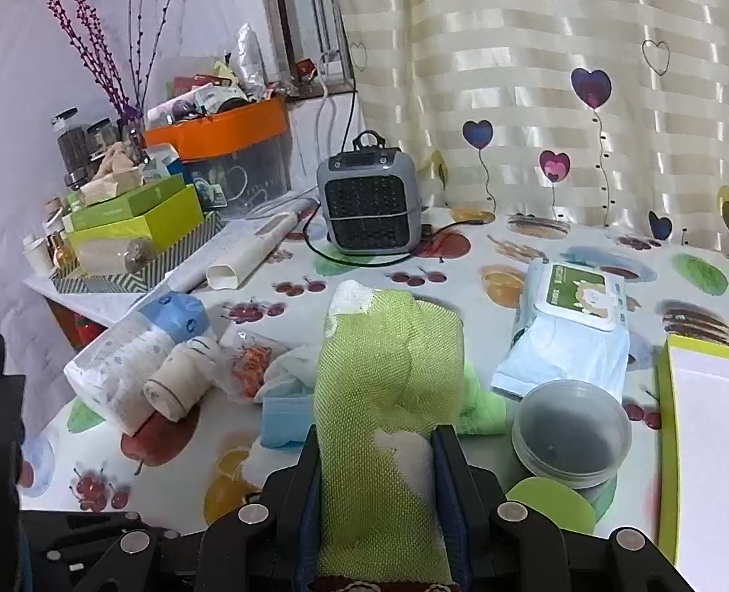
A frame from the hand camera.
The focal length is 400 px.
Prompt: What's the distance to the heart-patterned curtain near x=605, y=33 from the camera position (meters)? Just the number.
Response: 0.387

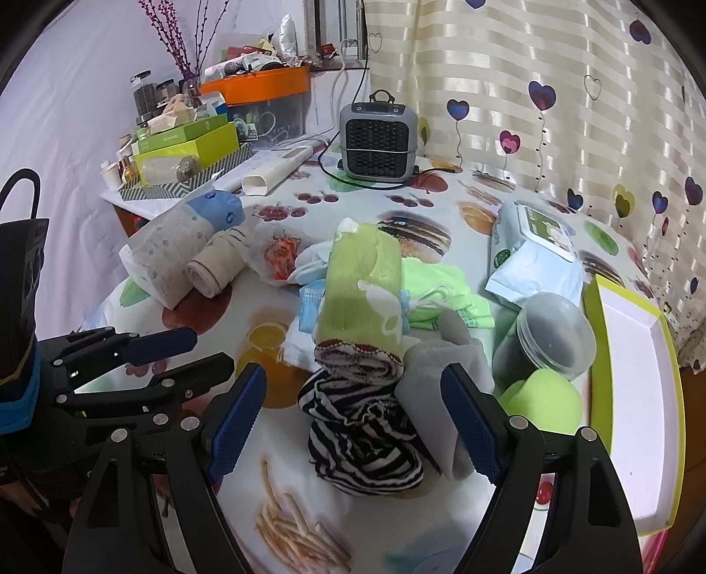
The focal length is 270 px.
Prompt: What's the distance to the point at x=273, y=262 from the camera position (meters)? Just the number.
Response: 0.252

